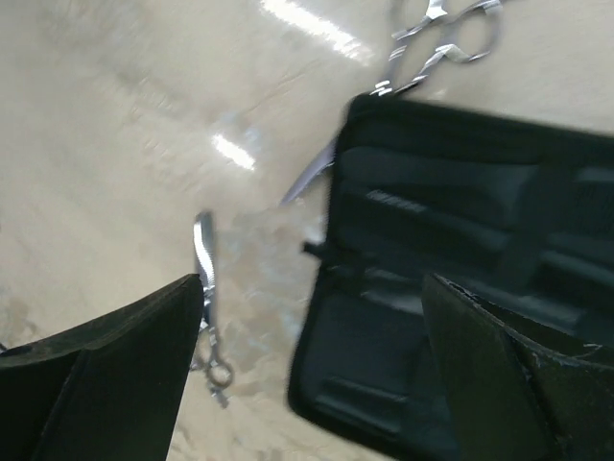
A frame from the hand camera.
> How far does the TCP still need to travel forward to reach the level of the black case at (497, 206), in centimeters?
about 5.3 cm
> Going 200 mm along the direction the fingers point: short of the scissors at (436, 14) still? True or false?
false
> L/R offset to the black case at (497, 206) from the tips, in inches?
right 3.7 in
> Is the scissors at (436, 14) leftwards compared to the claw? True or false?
false
